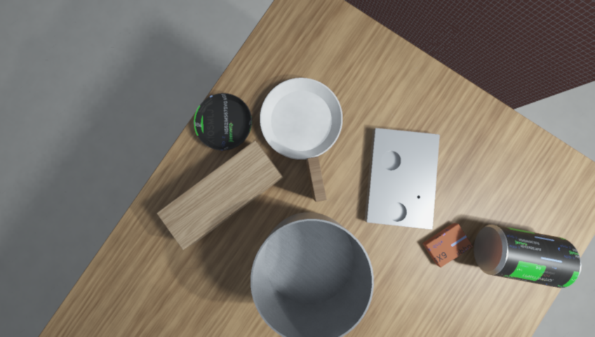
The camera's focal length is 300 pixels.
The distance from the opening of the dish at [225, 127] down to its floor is 0.013m.
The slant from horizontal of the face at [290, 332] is 90 deg.
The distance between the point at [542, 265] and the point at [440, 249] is 0.127m.
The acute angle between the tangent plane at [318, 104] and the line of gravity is 90 deg.
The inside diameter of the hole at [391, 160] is 0.032m.
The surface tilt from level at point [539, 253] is 15 deg.
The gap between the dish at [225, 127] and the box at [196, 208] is 0.016m.
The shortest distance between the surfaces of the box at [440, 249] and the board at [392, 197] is 0.016m.
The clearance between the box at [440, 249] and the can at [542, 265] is 0.007m.
